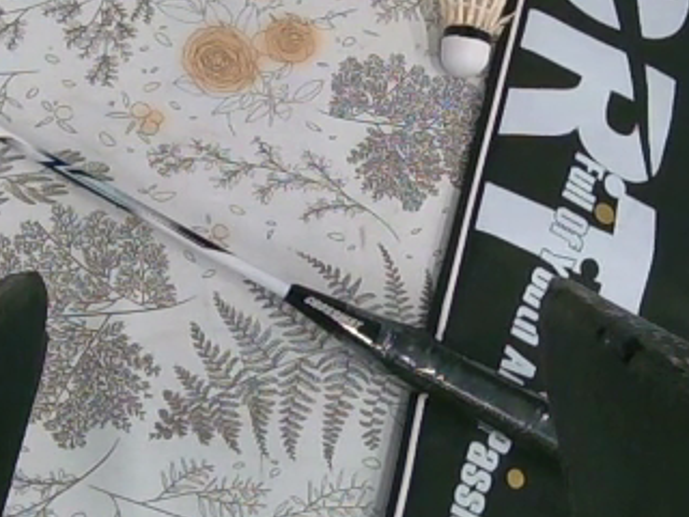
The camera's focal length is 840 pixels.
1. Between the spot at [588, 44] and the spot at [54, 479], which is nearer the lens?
the spot at [54, 479]
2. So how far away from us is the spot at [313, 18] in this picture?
45 centimeters
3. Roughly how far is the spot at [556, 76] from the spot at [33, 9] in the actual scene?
28 centimeters
